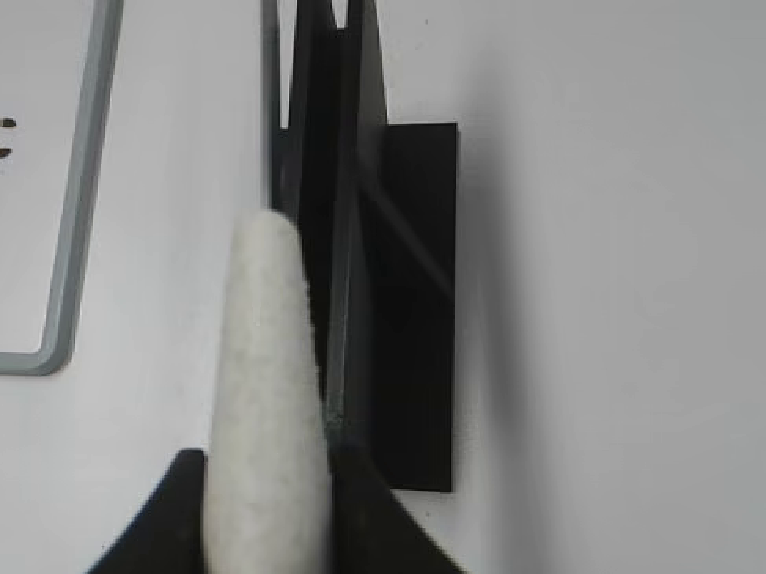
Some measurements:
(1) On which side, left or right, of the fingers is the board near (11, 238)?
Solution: From what I can see, left.
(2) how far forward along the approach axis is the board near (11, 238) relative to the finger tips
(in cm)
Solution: About 25.0 centimeters, forward only.
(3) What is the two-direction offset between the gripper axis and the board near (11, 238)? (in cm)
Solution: It's 11.5 centimeters left and 2.8 centimeters down in the gripper's frame.
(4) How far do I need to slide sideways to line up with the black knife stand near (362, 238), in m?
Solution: I'd say 0.029 meters right.
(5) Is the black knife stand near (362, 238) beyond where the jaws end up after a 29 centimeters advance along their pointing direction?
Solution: no
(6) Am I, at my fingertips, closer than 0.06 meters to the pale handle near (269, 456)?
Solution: yes
